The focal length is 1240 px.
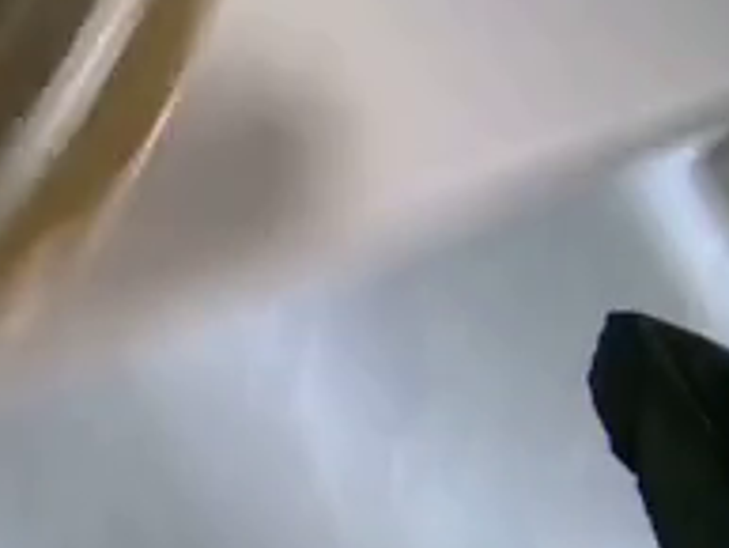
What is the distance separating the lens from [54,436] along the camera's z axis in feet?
2.12

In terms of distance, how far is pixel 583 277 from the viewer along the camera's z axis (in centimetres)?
65.2

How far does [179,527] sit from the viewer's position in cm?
64.7

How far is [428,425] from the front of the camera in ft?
2.13

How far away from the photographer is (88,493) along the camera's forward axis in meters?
0.65

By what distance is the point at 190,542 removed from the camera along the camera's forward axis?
2.123 ft

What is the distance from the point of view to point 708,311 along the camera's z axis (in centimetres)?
65.4

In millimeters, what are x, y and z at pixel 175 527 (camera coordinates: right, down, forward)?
(-99, 134, 647)

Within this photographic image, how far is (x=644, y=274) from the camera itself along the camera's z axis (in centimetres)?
65.2

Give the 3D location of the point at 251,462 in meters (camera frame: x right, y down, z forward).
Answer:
(-0.060, 0.099, 0.649)

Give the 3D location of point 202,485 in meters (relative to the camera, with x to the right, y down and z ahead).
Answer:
(-0.085, 0.111, 0.648)

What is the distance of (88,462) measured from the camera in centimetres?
64.7
